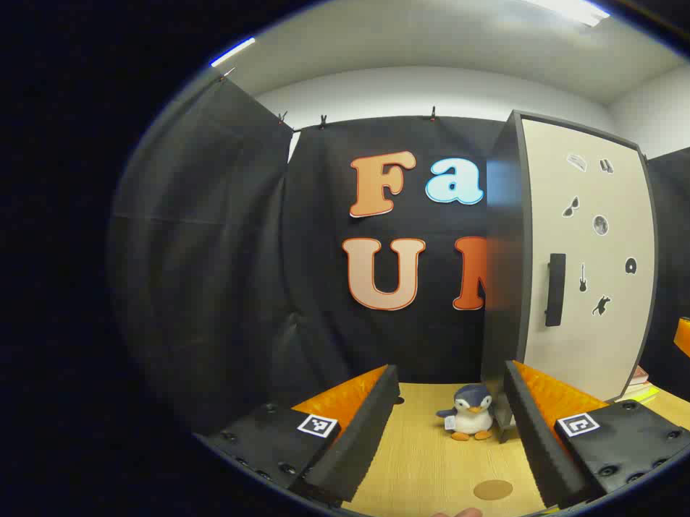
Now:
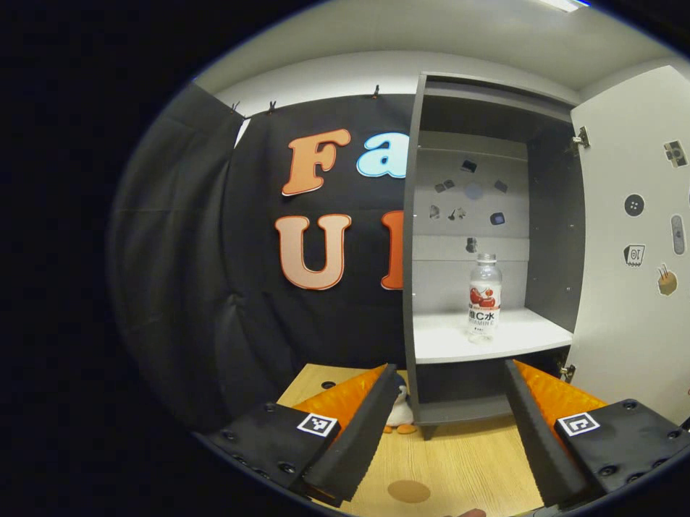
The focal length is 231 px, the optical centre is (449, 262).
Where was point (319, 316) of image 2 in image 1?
[388, 334]
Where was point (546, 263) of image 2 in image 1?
hidden
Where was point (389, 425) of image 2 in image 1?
[467, 432]
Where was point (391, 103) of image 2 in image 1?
[450, 126]
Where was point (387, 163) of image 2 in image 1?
[455, 189]
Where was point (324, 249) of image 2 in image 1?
[396, 272]
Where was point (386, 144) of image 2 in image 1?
[452, 170]
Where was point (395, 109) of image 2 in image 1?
[456, 134]
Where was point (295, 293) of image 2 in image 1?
[363, 313]
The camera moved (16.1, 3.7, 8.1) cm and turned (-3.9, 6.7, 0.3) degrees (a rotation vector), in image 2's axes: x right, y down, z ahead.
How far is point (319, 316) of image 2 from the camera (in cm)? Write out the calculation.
In image 1: (388, 334)
Lens distortion: too large to triangulate
Depth: about 78.9 cm
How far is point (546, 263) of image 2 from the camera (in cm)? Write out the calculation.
In image 1: hidden, so can't triangulate
Depth: about 60.1 cm
